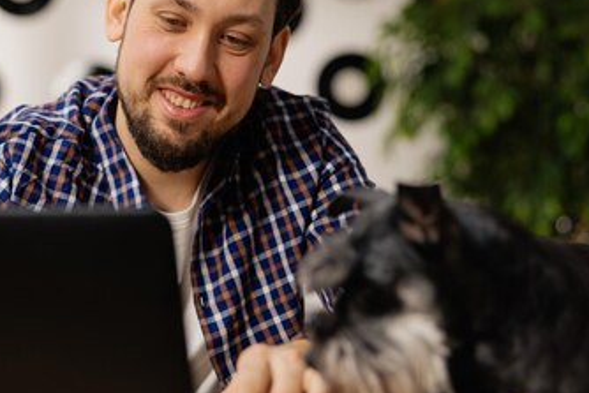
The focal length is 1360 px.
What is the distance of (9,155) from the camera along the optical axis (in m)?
1.88

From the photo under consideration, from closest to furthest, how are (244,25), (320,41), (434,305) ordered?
(434,305)
(244,25)
(320,41)

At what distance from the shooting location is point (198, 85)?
1836mm

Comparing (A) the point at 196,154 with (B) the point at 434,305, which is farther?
(A) the point at 196,154

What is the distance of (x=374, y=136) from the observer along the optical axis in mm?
6545

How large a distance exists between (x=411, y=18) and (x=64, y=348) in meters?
4.57

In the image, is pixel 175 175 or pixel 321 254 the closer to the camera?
pixel 321 254

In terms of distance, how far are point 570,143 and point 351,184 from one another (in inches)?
126

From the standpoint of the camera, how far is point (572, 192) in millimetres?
5215

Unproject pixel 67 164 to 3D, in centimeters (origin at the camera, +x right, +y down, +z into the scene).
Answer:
(-32, -5, 193)

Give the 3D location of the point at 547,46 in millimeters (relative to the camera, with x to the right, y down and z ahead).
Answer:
(969, -575, 5251)

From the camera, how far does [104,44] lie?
256 inches

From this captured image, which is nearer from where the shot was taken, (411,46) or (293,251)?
(293,251)

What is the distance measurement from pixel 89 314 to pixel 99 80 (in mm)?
1326

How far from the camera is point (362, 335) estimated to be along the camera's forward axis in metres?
0.84

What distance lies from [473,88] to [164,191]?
11.0 feet

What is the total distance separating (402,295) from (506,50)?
14.9 ft

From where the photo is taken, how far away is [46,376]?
0.90 m

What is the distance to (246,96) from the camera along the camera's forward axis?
188cm

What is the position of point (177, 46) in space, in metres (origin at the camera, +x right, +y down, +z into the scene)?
(-0.16, -0.20, 1.84)

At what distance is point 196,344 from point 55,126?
38 centimetres

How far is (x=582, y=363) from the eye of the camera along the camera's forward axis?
0.90 m

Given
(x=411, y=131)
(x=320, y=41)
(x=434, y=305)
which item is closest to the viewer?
(x=434, y=305)
